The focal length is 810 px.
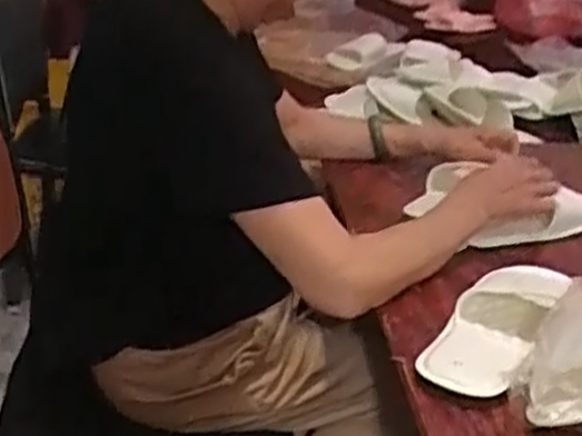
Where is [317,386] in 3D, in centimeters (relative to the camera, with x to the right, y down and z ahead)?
(3.4, 21.3, 103.0)

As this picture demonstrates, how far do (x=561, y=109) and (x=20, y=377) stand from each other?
3.441 feet

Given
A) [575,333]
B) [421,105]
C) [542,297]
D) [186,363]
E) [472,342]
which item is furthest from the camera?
[421,105]

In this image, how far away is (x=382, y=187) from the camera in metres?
1.109

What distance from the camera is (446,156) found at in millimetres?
1091

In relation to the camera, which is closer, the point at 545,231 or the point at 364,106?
the point at 545,231

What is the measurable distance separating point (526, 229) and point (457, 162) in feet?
0.525

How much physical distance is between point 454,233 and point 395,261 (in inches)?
4.10

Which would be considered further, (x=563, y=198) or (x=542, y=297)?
(x=563, y=198)

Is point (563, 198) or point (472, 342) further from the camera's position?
point (563, 198)

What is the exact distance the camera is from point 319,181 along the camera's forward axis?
1211 mm

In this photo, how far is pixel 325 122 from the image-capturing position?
123.3cm

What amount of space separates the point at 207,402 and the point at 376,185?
1.210ft

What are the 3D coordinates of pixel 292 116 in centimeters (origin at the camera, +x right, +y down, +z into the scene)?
(0.2, -15.4, 122.9)

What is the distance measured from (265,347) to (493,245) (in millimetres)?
295

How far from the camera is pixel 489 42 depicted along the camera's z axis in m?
2.051

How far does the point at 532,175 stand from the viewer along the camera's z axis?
0.968 metres

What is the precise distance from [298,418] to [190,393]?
157 mm

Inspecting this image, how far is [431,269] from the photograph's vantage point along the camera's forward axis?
0.871m

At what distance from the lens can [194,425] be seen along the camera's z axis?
101.9 cm

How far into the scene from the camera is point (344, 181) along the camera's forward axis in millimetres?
1122

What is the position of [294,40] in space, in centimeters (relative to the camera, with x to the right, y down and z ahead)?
(0.9, -46.3, 212.1)

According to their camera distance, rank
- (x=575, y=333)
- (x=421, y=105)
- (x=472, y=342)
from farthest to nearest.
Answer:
(x=421, y=105) → (x=472, y=342) → (x=575, y=333)
